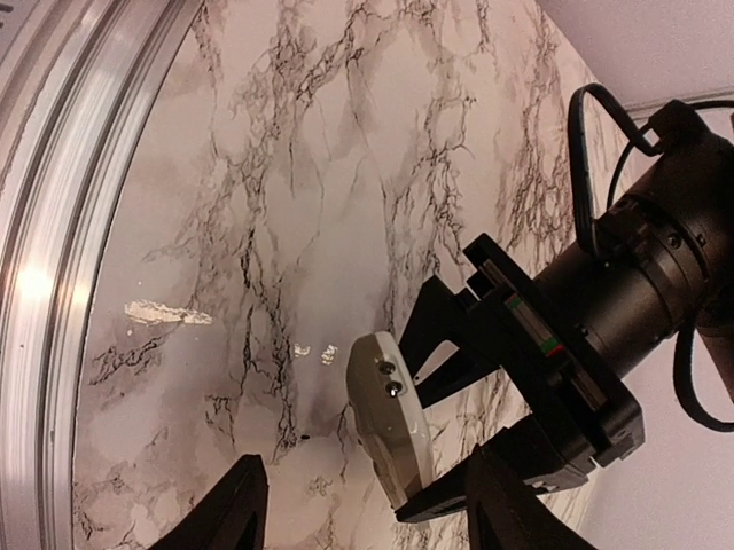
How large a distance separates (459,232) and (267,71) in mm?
178

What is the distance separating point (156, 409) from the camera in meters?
0.171

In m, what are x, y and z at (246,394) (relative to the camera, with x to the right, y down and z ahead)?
(-0.060, 0.065, 0.198)

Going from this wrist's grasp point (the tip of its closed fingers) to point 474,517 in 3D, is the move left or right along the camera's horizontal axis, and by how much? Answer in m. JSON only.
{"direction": "right", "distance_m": 0.027}

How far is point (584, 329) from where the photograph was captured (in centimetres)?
12.1

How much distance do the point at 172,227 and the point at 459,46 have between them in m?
0.281

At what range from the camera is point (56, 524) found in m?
0.132

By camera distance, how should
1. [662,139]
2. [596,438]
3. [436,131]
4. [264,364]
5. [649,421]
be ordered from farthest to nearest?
[649,421] → [436,131] → [264,364] → [662,139] → [596,438]

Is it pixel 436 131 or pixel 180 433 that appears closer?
pixel 180 433

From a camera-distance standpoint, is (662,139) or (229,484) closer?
(229,484)

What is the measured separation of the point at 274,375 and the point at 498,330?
0.414ft

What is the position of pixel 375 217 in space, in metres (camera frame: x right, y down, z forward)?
(0.011, -0.035, 0.247)

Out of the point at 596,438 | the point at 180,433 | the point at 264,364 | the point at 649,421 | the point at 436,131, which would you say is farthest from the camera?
the point at 649,421

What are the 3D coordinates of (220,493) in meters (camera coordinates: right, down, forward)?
(-0.029, 0.046, 0.070)

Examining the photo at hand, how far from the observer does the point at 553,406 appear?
0.347 ft

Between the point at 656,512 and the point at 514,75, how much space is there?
0.693 meters

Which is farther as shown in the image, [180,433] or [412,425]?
[180,433]

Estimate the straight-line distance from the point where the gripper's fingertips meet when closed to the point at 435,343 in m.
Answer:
0.082

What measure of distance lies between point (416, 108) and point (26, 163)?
0.815 ft

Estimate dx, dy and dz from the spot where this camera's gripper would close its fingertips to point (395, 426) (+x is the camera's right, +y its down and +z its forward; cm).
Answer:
(0.9, -0.4, 2.0)

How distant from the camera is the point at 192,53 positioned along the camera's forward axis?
0.178 meters

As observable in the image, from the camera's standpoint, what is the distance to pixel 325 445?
226 mm

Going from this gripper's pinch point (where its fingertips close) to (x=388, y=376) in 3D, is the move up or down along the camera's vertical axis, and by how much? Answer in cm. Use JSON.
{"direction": "up", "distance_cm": 1.8}

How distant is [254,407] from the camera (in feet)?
0.659

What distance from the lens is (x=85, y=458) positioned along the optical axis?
0.482 feet

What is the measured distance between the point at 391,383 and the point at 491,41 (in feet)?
1.174

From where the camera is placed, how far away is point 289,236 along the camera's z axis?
0.701ft
